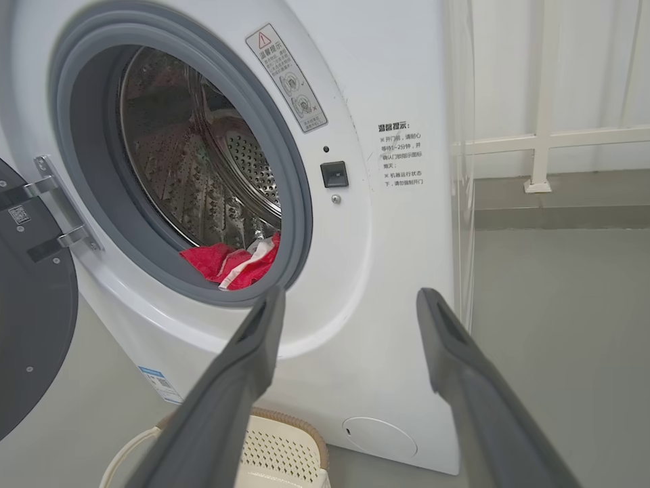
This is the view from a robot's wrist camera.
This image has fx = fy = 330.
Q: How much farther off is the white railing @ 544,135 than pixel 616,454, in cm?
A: roughly 39 cm
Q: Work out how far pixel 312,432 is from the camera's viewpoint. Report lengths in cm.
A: roughly 41 cm
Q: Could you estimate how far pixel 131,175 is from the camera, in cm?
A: roughly 46 cm
